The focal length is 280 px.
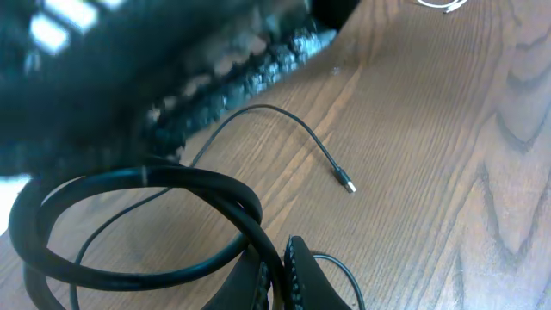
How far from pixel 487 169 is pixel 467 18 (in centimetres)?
28.1

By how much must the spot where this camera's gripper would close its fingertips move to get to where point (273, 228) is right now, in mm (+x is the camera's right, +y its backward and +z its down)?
(-5, -238, 53)

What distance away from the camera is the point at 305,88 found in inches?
17.19

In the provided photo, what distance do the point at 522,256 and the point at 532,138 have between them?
150 mm

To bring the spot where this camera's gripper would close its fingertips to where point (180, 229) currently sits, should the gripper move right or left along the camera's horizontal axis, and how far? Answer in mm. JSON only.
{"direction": "left", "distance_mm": 122}

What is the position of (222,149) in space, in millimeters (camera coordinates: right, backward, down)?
(-80, -404, -9)

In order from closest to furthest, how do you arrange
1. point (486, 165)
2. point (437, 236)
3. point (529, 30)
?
point (437, 236), point (486, 165), point (529, 30)

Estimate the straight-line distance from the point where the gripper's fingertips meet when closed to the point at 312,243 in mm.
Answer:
236

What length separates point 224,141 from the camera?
41.0cm

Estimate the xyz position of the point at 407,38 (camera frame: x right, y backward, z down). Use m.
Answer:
(0.212, -0.455, -0.192)

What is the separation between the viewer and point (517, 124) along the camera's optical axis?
0.349 metres

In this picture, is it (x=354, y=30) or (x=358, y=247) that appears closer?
(x=358, y=247)

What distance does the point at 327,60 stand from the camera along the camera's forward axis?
0.459m

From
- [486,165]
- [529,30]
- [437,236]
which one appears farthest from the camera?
[529,30]

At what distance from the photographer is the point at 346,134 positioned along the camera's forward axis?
38.2 centimetres

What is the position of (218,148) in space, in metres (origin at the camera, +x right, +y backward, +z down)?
(-0.087, -0.406, -0.010)

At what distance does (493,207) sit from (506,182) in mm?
37

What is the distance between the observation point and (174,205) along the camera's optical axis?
1.219 ft

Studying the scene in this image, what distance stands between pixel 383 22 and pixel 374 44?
56 millimetres

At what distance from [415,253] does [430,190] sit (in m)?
0.077

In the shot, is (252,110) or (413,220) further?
(252,110)

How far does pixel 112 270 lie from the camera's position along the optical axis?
34.0 centimetres

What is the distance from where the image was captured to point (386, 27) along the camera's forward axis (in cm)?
47.5

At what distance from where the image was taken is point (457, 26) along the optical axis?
451 millimetres

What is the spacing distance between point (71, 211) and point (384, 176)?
1.406ft

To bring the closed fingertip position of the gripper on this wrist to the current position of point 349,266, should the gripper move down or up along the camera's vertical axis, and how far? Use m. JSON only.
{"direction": "down", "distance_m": 0.085}
